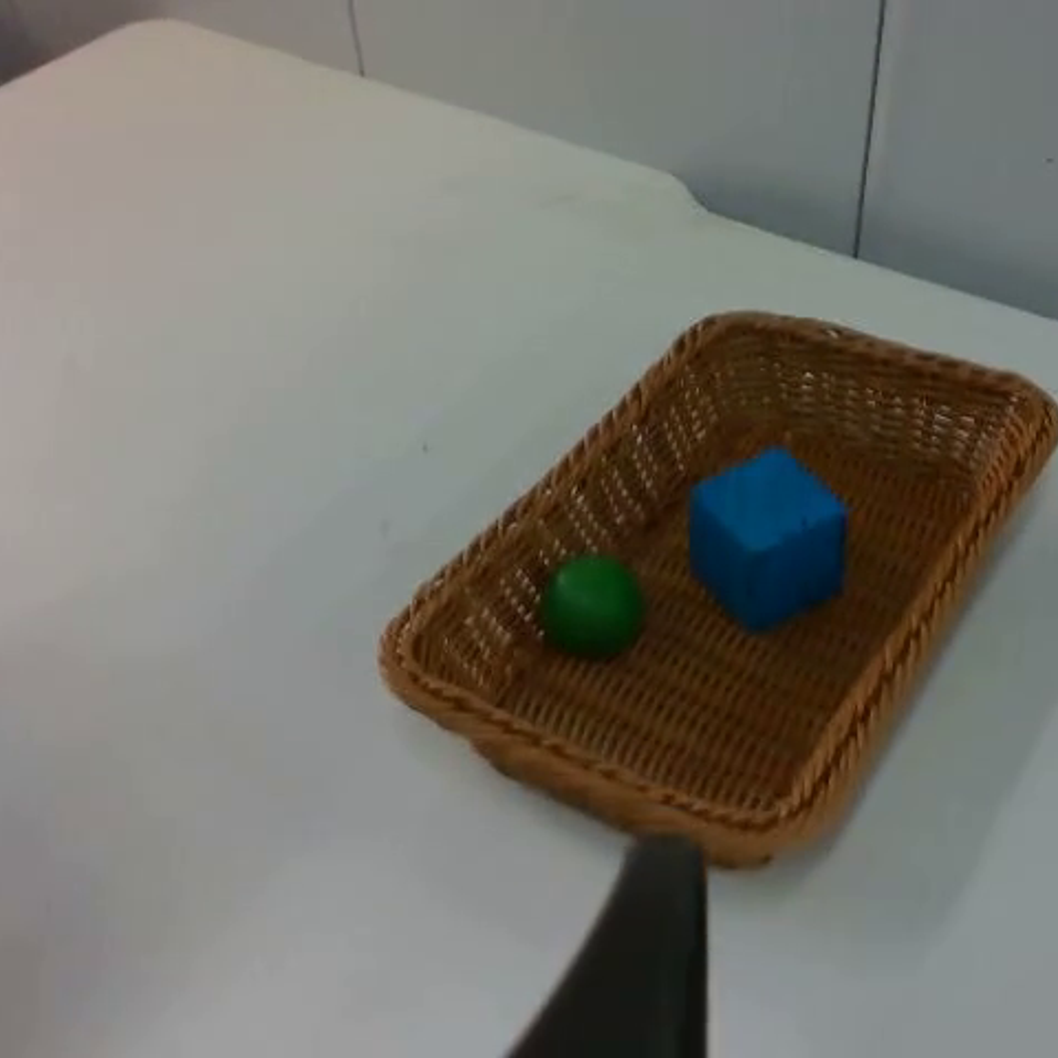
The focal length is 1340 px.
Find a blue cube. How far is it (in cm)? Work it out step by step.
Pixel: (765, 523)
Edge pixels: (733, 468), (803, 608)
Size in the image = √((803 − 733)² + (608 − 468)²) = 157 px
True size ≈ 7.0 cm
Distance from the camera = focal length × true size / size in the image = 1340 × 7.0 / 157 = 59.7 cm
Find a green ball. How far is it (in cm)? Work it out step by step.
Pixel: (594, 605)
Edge pixels: (541, 607), (644, 607)
Size in the image = 644 − 541 = 103 px
True size ≈ 4.4 cm
Distance from the camera = focal length × true size / size in the image = 1340 × 4.4 / 103 = 57.2 cm
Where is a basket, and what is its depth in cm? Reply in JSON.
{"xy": [721, 737], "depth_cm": 55.3}
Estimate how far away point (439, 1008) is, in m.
0.483
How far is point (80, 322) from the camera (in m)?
0.772
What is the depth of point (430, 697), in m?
0.503
